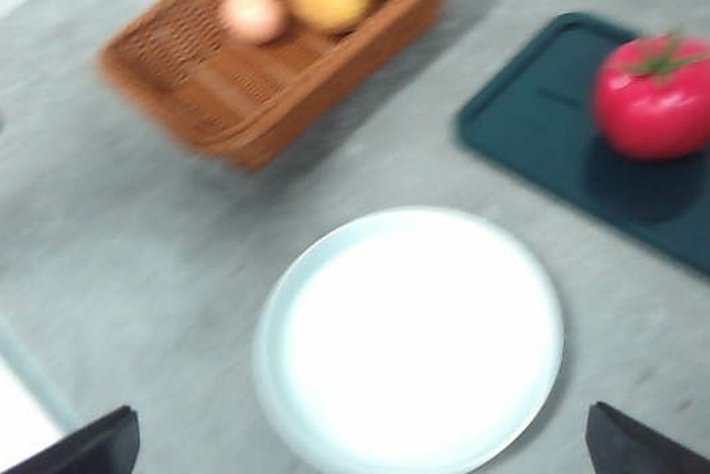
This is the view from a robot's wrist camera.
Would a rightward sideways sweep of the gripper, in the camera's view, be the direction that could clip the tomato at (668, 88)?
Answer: yes
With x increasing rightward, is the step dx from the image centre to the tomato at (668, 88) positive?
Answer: yes
